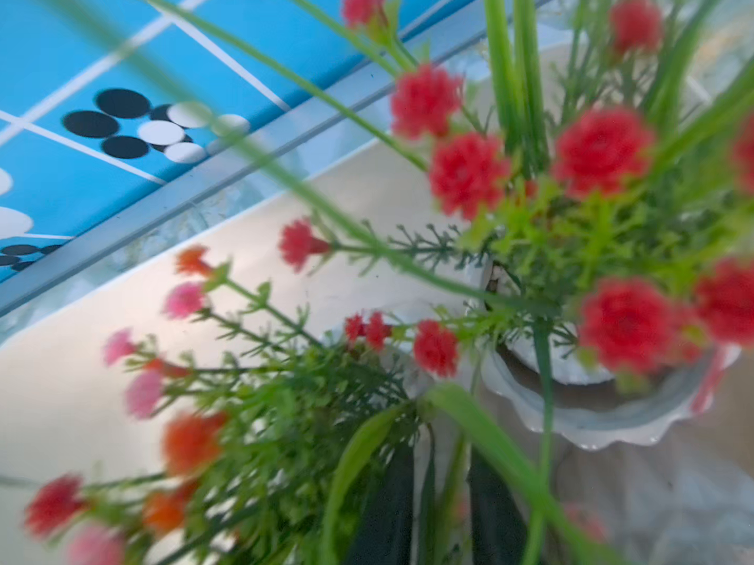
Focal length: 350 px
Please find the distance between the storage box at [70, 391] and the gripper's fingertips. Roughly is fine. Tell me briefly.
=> 25 centimeters, roughly.
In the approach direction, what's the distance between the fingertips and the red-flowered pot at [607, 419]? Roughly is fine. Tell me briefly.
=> Still 2 centimeters.
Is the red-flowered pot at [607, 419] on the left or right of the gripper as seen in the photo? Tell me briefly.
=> Confirmed: right.
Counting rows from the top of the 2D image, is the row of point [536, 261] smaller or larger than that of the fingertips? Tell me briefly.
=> The row number is smaller for point [536, 261].
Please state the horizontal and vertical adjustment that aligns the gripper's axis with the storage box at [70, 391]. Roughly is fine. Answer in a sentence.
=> Move the gripper 22 centimeters left and 7 centimeters down.
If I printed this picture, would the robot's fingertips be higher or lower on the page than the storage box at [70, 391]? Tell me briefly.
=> The robot's fingertips are lower in the picture.
